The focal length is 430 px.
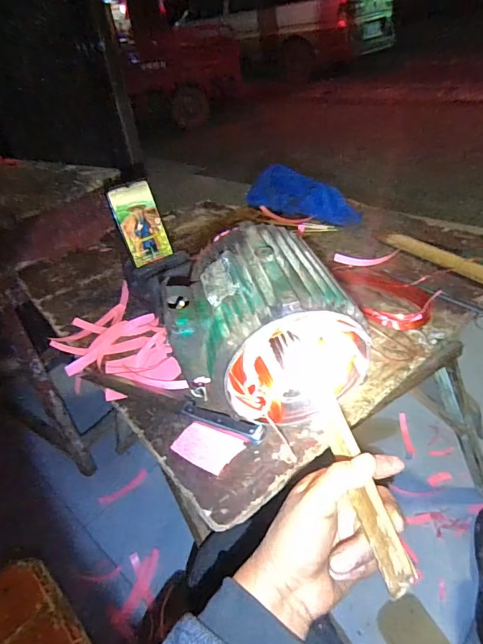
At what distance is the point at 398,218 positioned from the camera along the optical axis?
0.948 metres

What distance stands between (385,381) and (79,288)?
0.589 m

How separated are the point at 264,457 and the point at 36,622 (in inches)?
14.24

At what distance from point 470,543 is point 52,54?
1.652m

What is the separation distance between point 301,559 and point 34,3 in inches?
56.70

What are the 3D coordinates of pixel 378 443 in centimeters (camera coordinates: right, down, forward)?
(39.3, 35.0, 123.9)

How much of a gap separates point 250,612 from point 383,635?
75.7 centimetres

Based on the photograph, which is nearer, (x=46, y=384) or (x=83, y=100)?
(x=46, y=384)

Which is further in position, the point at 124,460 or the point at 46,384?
the point at 124,460

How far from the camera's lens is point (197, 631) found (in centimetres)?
30.9

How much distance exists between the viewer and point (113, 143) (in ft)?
4.492

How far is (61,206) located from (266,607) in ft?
2.918

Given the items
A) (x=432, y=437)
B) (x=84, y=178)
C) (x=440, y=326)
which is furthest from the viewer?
(x=432, y=437)

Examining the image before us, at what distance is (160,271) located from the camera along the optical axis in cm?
72.0

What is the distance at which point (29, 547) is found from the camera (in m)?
1.148

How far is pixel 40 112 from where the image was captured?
1283 millimetres

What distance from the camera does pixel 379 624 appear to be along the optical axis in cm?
89.0

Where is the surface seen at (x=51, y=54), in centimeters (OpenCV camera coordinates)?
(-54.0, -75.9, 122.1)

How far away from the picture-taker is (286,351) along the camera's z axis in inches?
21.86

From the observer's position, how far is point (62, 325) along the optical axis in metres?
0.750

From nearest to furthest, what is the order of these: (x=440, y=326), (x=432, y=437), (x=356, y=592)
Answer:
(x=440, y=326)
(x=356, y=592)
(x=432, y=437)

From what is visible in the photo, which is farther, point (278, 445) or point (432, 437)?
point (432, 437)

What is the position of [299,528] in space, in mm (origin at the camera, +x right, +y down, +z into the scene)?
(45, 162, 338)
